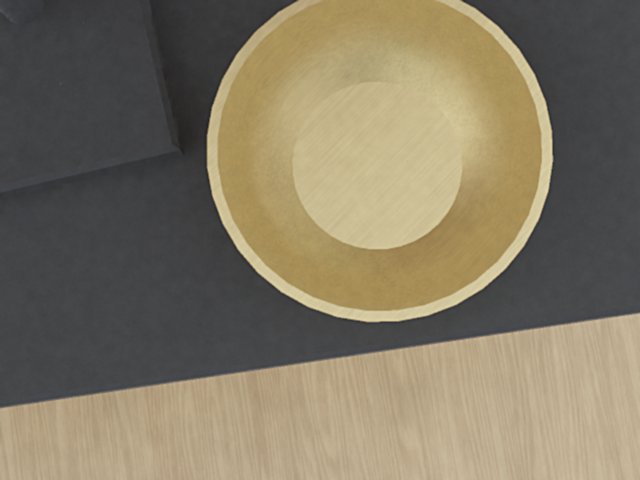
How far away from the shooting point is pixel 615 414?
1122 mm

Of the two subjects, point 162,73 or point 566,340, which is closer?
point 162,73

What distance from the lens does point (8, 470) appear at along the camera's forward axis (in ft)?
3.698

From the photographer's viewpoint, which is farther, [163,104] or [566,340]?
[566,340]

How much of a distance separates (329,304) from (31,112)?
0.368ft

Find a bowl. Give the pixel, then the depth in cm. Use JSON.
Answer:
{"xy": [379, 154], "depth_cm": 44.8}

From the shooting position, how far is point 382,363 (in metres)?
1.130

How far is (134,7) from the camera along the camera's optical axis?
17.46 inches

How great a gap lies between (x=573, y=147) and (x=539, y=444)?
702 mm

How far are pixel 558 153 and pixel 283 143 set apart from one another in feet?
0.286

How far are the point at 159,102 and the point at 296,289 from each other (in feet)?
0.249

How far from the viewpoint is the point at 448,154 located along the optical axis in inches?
17.63

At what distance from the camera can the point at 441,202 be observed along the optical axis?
0.446 meters

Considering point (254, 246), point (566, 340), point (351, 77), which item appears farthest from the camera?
point (566, 340)

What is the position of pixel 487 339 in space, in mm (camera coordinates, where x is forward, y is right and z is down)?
(1130, 133, 79)

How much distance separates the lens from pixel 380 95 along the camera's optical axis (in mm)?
450

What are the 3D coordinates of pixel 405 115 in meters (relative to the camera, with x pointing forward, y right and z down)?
(0.449, 0.027, -0.039)

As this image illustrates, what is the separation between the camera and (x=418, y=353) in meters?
1.130
